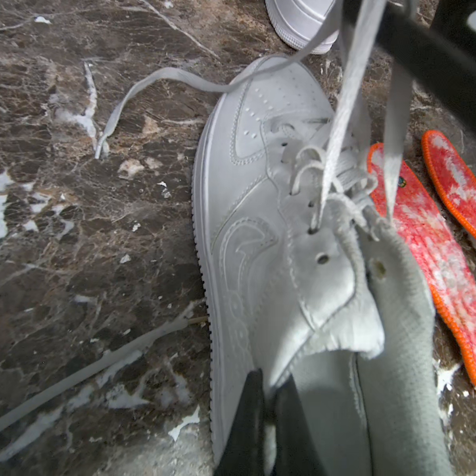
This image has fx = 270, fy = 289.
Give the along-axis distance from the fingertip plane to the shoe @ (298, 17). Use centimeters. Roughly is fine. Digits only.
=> 25
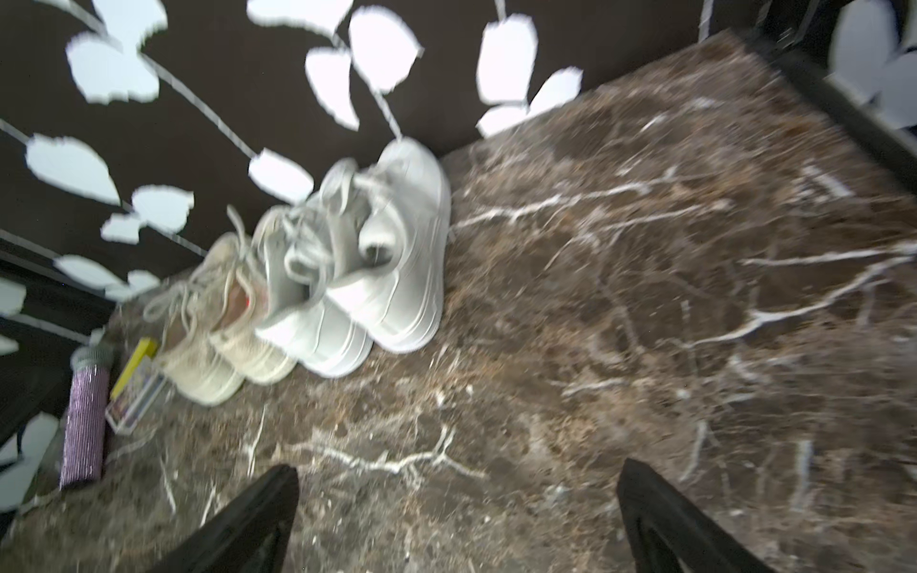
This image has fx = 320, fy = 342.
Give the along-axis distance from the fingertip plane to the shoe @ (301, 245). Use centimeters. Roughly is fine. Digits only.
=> 25
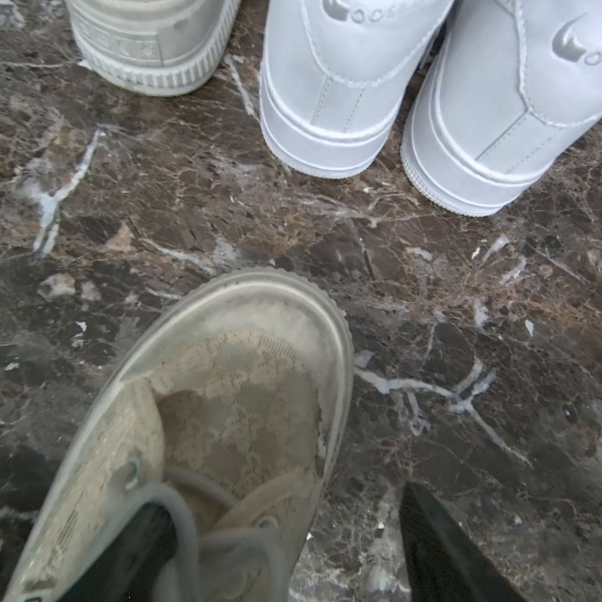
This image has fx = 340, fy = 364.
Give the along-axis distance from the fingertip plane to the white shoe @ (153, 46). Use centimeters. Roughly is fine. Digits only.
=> 14
